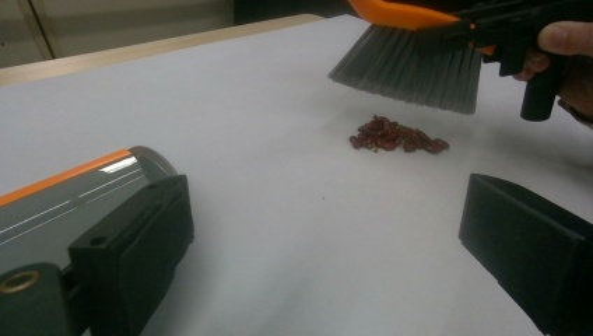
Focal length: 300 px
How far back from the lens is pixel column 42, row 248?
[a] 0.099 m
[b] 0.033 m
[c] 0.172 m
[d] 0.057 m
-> c
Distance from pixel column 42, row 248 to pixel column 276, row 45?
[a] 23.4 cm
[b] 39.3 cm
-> b
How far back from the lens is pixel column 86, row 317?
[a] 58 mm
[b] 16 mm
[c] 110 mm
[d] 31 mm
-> a
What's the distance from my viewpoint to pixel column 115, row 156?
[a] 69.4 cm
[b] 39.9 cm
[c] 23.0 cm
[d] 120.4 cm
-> c
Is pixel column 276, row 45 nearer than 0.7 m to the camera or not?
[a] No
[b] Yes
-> b
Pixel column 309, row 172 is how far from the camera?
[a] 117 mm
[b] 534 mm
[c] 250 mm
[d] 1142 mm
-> c
